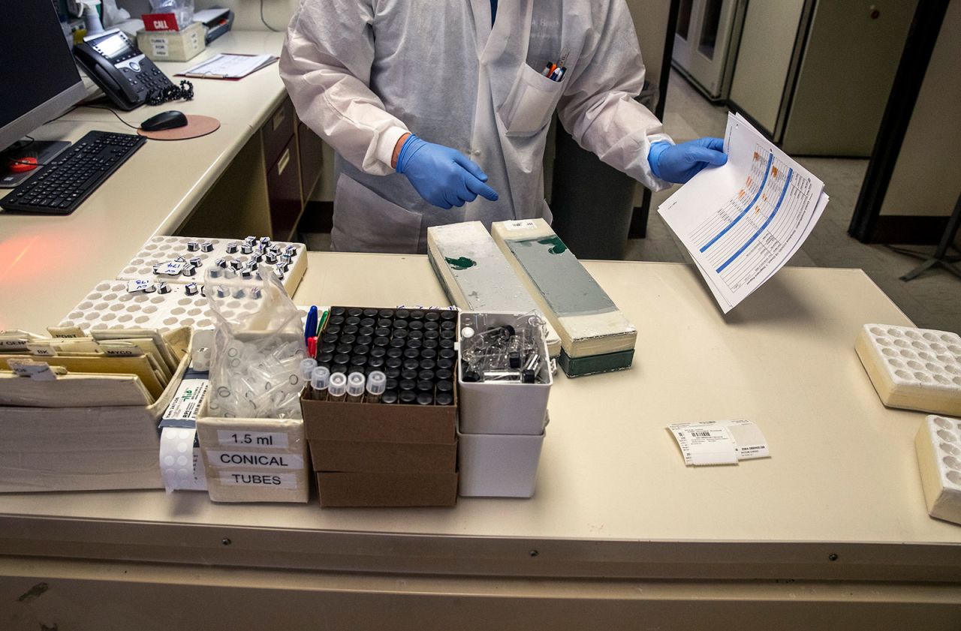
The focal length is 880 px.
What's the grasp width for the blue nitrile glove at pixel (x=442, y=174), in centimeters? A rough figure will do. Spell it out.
Nine centimetres
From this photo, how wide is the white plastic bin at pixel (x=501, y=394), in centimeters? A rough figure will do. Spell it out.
Ten centimetres
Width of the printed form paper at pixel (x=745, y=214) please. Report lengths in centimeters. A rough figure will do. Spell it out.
Twenty-two centimetres
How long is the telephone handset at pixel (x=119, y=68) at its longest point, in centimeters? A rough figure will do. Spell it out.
Nineteen centimetres
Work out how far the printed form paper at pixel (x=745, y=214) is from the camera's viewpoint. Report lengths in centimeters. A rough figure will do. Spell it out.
One hundred twenty-six centimetres
